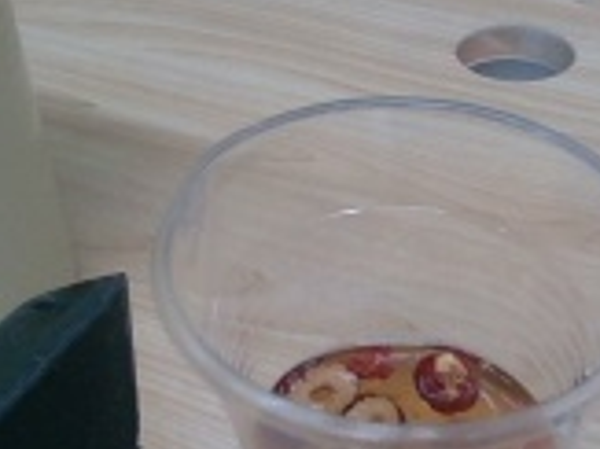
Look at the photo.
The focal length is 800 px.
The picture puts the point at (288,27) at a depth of 14.6 in.
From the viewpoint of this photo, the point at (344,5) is 15.1 in away.
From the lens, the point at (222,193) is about 5.3 in away.
